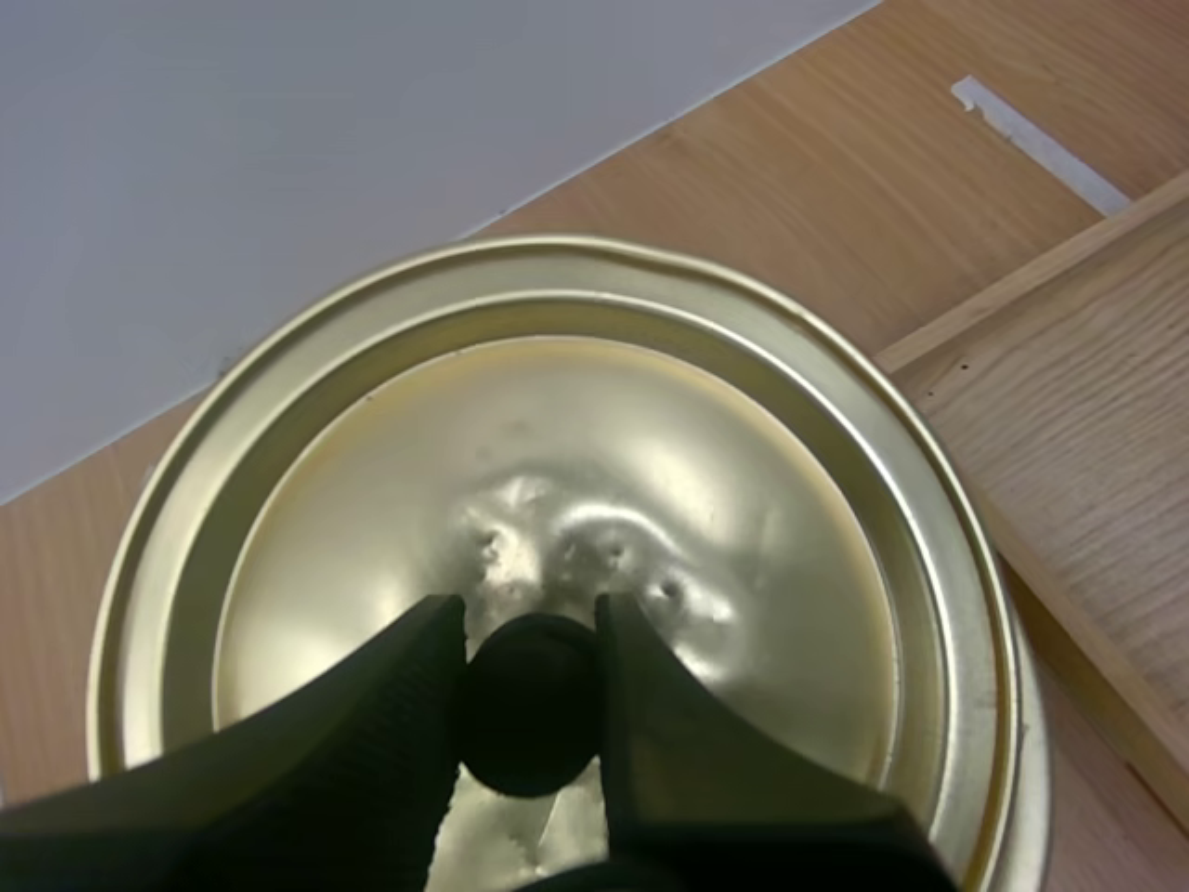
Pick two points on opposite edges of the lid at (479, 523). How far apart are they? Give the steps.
Actual size ≈ 16.0 cm
Edges: (152, 481), (999, 591)
Size in the image = √((999 − 152)² + (591 − 481)²) = 854 px
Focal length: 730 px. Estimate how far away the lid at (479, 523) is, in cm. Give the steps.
Depth = focal length × actual size ÷ size in the image = 730 × 16.0 ÷ 854 = 13.7 cm
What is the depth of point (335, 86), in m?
0.227
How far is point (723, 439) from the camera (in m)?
0.144
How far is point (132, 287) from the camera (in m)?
0.245
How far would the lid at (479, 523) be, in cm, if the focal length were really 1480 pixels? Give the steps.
Depth = focal length × actual size ÷ size in the image = 1480 × 16.0 ÷ 854 = 27.7 cm
